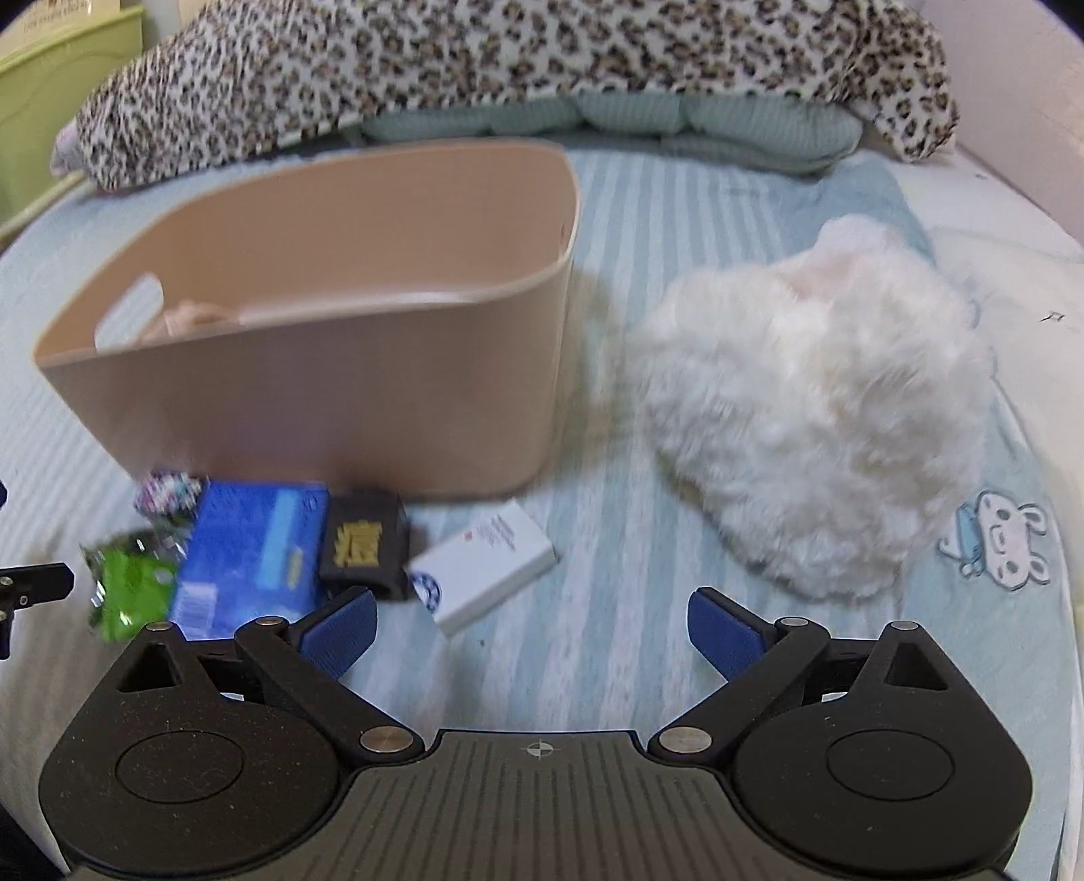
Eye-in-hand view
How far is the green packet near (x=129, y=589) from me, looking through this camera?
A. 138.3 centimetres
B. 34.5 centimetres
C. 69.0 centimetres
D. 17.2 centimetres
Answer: D.
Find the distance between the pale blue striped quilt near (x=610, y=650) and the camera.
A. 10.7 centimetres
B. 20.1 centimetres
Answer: B.
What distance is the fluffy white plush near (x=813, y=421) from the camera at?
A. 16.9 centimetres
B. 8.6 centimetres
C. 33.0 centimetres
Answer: A.
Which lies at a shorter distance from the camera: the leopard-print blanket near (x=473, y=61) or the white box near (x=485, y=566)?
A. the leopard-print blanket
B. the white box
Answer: B.
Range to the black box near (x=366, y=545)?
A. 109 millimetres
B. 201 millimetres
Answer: B.
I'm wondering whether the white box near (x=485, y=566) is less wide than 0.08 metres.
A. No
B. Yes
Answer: B.
